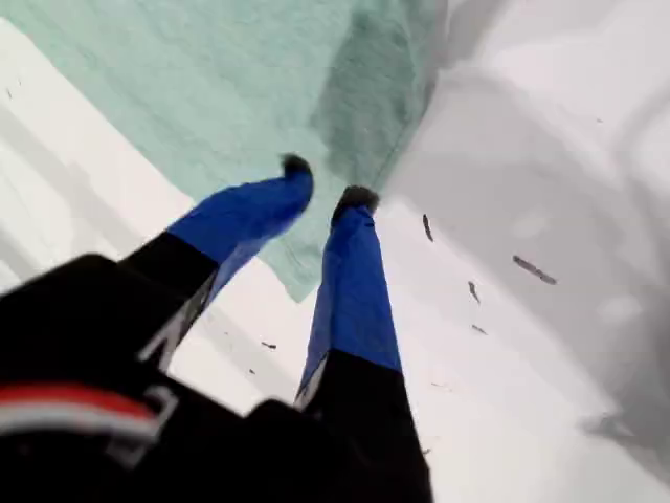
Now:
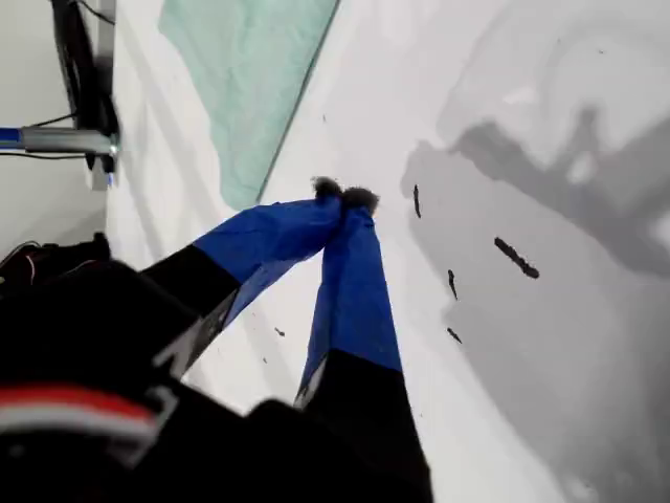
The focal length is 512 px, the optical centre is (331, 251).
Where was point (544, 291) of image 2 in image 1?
[561, 297]
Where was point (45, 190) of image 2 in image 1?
out of view
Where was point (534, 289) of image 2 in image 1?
[552, 295]
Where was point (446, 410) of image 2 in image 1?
[477, 386]
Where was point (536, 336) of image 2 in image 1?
[558, 324]
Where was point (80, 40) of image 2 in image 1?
out of view
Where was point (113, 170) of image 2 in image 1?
out of view
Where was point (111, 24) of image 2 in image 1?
out of view
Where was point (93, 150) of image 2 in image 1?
out of view
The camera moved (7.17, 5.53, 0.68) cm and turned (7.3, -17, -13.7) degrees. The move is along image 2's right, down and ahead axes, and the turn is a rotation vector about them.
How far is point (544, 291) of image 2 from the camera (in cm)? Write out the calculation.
In image 1: (561, 297)
Lens distortion: small
With the camera's turn undone = (561, 297) rotated by (-7.3, 17, 13.7) degrees = (756, 469)
Parallax in x = 756 − 544 = 212 px
Pixels from centre = 756 − 331 = 425 px
Depth = (focal length × move right − pixels from centre × move ahead) / parallax = (512 × 7.17 − 425 × 0.68) / 212 = (3671.04 − 289) / 212 = 3382.04 / 212 = 16.0 cm
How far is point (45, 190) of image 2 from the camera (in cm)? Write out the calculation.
In image 1: out of view, so can't triangulate
Depth ≈ 93.9 cm
